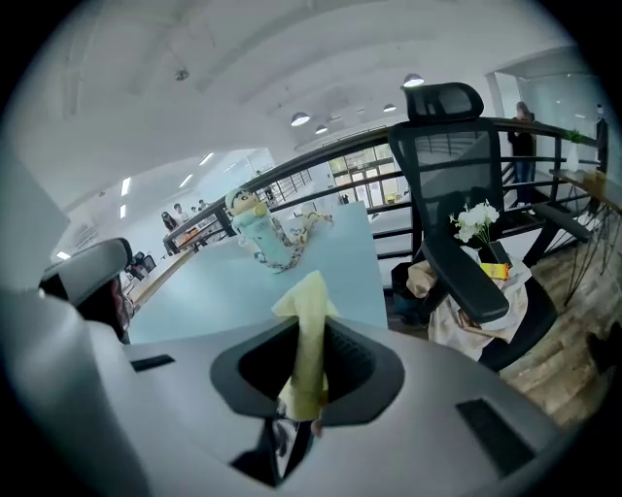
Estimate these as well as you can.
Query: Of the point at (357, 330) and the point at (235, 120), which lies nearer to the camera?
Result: the point at (357, 330)
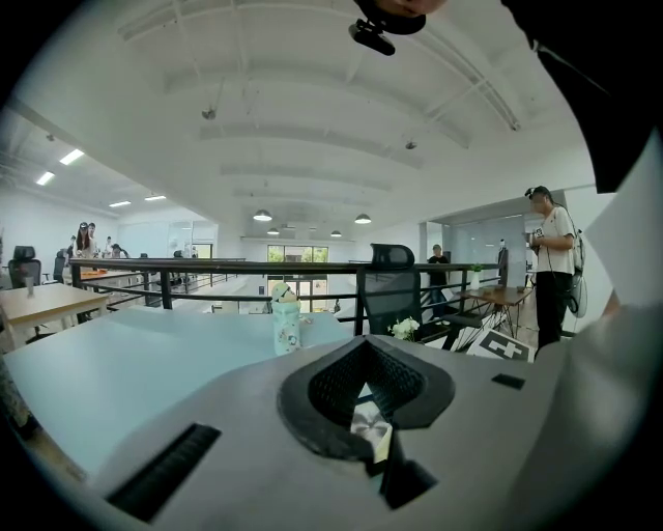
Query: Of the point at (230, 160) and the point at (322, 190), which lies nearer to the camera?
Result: the point at (230, 160)
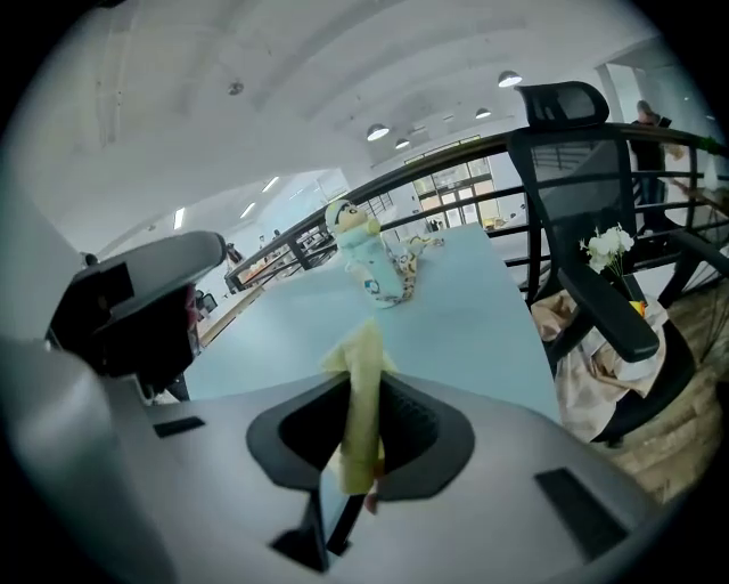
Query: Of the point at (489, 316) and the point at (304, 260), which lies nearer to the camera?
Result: the point at (489, 316)
